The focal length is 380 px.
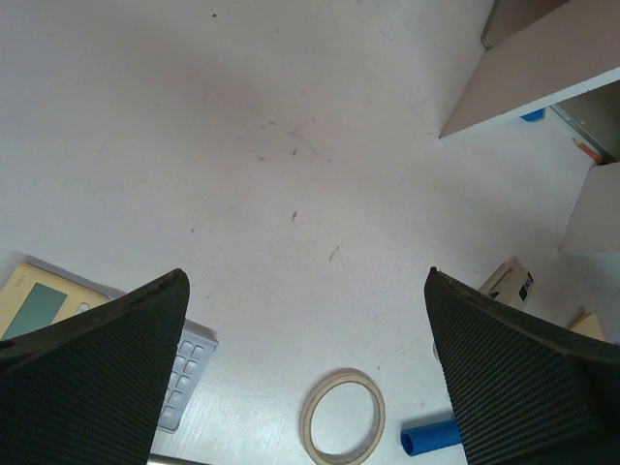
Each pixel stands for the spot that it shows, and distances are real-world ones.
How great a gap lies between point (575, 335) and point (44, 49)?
15.07 inches

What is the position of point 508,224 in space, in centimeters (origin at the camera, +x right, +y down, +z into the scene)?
(25.4, -1.0, 48.6)

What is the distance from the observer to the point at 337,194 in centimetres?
39.3

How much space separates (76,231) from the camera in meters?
0.300

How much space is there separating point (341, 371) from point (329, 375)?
1.3 centimetres

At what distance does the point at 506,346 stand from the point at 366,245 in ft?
1.030

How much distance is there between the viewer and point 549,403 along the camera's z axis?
0.074 meters

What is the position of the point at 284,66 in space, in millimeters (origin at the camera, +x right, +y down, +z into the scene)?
(-26, -165, 377)

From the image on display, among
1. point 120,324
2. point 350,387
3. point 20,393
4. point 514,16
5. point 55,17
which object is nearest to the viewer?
point 20,393

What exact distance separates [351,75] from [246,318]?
10.76 inches

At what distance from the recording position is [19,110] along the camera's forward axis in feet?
0.950

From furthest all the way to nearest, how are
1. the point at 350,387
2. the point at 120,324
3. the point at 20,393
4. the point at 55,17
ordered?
the point at 350,387
the point at 55,17
the point at 120,324
the point at 20,393

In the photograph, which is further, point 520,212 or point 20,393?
point 520,212

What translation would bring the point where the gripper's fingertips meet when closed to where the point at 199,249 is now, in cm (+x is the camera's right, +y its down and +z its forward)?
(-9.6, -0.3, 18.7)

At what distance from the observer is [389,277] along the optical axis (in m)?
0.412

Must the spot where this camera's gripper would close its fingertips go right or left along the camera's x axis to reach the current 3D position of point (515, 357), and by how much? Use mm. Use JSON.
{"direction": "right", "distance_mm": 48}

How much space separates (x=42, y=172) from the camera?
293 millimetres

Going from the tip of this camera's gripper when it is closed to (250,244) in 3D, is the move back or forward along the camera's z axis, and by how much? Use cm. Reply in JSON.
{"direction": "forward", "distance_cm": 20.5}

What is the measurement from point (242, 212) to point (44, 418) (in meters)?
0.289

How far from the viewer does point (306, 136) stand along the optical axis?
38.2 centimetres

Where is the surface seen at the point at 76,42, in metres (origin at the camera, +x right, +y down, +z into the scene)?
(-0.191, -0.155, 0.307)

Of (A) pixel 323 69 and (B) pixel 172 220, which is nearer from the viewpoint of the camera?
(B) pixel 172 220

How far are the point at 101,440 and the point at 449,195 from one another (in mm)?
432

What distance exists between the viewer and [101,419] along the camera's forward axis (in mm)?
88

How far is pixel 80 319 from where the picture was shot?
3.81 inches

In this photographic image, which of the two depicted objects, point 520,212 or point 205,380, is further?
point 520,212

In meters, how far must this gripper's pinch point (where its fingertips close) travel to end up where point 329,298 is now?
0.240
